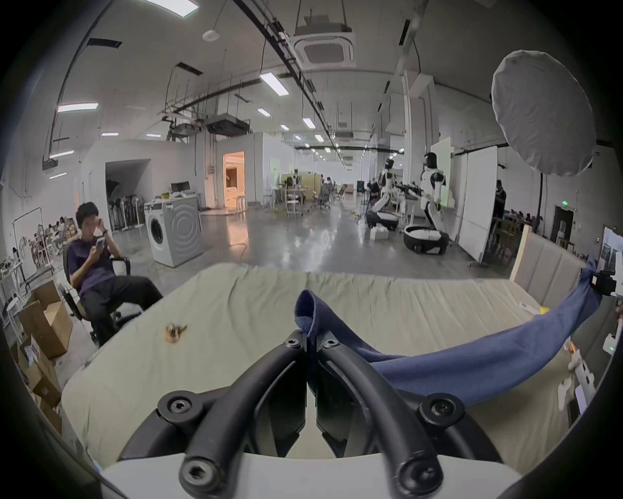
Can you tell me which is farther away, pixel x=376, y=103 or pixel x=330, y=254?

pixel x=376, y=103

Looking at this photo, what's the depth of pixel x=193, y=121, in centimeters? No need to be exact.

around 483 cm

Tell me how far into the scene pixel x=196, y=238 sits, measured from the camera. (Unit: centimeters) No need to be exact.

around 224 cm

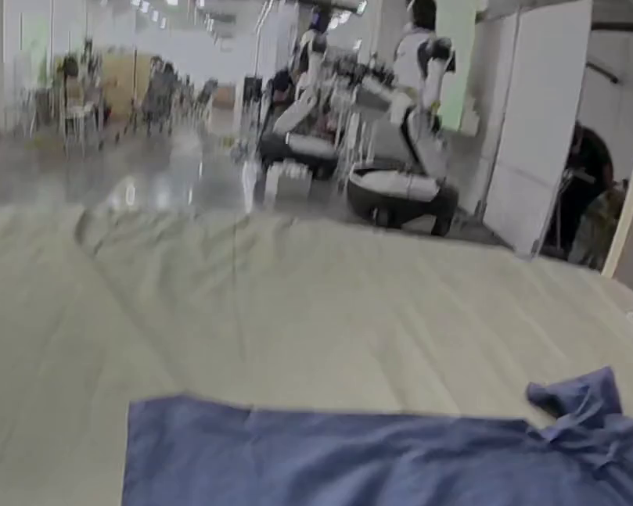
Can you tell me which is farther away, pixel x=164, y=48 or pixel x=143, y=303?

pixel x=164, y=48

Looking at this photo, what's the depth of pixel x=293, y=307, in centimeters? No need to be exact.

around 56 cm

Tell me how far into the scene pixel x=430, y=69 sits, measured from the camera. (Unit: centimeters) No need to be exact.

around 265 cm

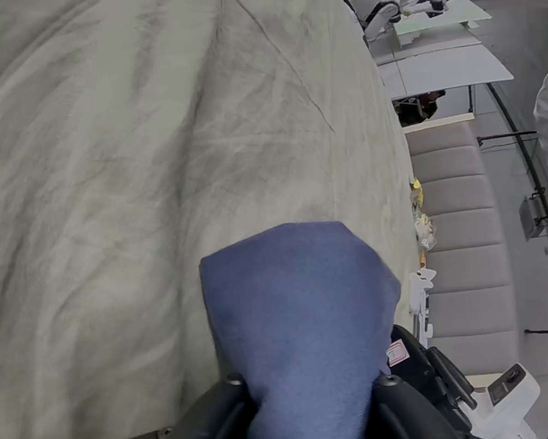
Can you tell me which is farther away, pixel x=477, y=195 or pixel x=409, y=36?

pixel x=409, y=36

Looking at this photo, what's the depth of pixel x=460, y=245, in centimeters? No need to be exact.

around 83 cm

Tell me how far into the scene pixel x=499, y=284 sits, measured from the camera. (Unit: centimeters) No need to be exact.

around 69 cm

